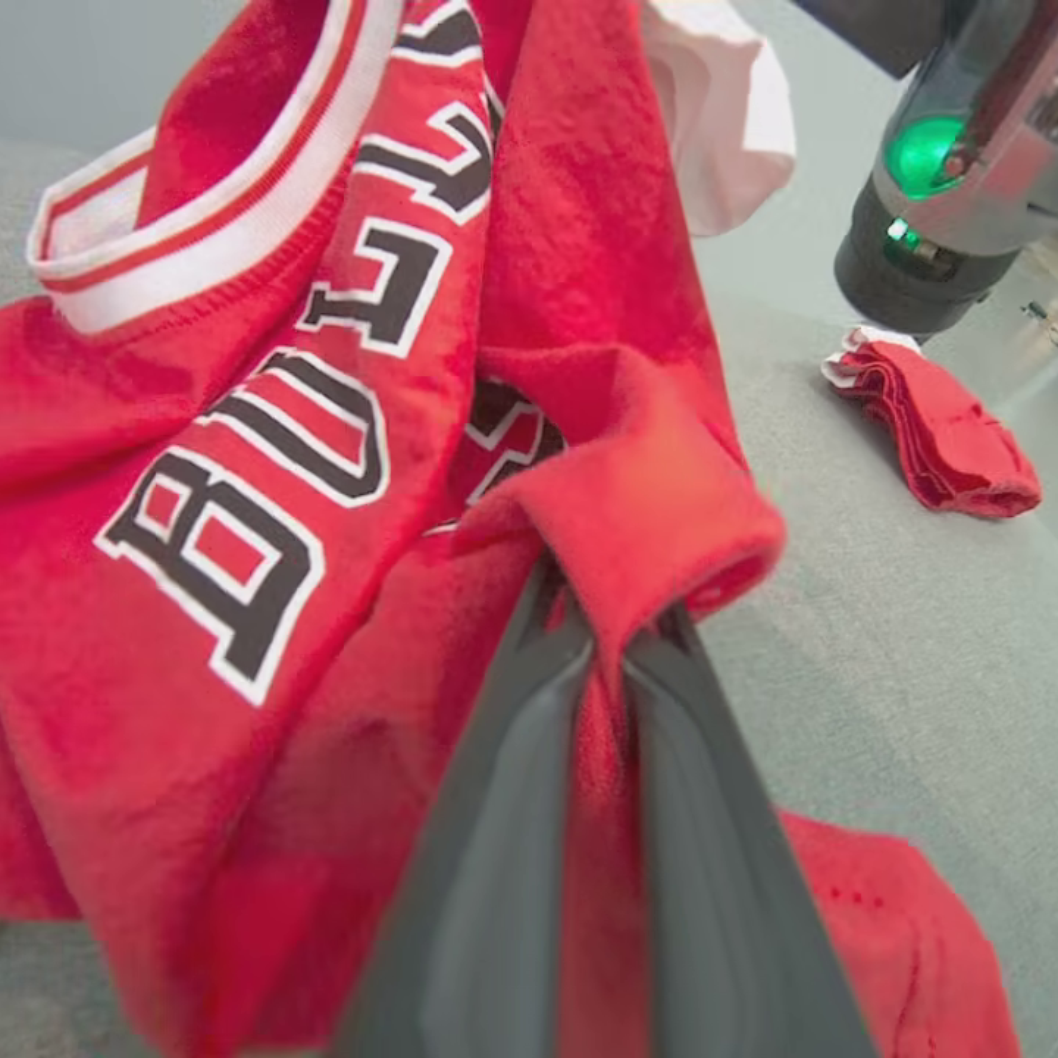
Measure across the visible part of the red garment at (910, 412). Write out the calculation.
True size ≈ 16.2 cm
Edge pixels: (847, 349), (1013, 514)
Size in the image = √((1013 - 847)² + (514 - 349)²) = 234 px
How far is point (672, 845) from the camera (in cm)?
6.3
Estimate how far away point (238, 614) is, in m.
0.123
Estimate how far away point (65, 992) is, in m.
0.139
